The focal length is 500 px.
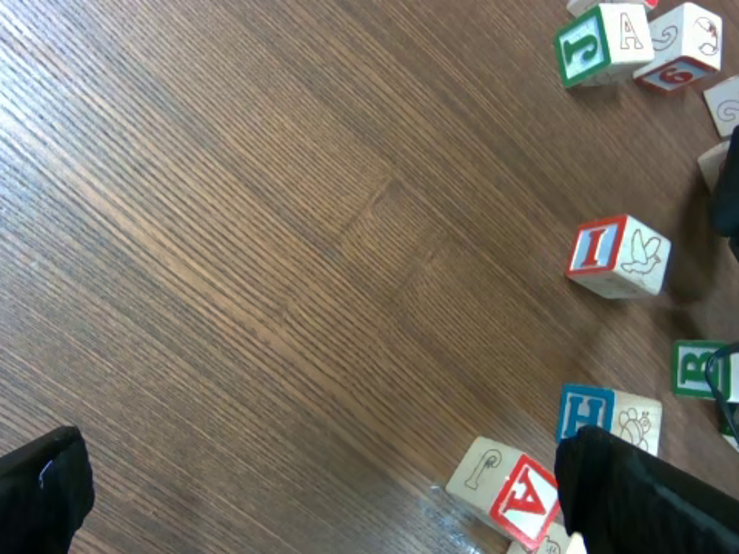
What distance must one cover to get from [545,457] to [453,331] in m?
0.079

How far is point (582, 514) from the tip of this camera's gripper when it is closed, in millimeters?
50

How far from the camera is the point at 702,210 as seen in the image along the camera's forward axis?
0.309 metres

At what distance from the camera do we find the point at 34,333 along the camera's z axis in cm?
16.3

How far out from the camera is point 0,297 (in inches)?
6.27

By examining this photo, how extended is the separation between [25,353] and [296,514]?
0.382 ft

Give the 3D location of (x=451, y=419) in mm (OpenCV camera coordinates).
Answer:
(36, 64, 227)

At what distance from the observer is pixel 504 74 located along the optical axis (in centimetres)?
25.6

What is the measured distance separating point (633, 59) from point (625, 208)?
76 millimetres

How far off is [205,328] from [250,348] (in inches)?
0.75

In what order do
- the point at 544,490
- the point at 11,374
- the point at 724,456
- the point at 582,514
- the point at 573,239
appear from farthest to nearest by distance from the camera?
the point at 724,456 → the point at 573,239 → the point at 544,490 → the point at 11,374 → the point at 582,514

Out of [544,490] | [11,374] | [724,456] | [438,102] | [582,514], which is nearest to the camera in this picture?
[582,514]

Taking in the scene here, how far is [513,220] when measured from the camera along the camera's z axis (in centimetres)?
25.1

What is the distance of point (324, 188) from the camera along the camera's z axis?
21.1cm

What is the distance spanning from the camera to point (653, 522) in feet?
0.251

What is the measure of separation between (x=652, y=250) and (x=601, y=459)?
0.184 meters

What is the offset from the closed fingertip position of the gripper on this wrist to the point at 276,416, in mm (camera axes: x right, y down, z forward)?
(-29, 21, 100)

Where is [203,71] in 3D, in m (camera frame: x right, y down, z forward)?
(-0.066, -0.082, 0.194)

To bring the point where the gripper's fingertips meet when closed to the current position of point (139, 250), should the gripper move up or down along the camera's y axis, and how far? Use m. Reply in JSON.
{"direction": "up", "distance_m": 0.044}

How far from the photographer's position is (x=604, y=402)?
231 mm

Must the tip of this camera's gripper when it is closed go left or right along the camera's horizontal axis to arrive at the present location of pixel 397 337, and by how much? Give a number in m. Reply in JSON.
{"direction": "right", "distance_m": 0.020}

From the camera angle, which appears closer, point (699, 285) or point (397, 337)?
point (397, 337)

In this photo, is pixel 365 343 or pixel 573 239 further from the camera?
pixel 573 239

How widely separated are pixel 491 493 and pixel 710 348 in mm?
151

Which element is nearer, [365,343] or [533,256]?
[365,343]

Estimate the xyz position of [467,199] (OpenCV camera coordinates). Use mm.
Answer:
(45, -37, 240)

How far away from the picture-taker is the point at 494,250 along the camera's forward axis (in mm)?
244
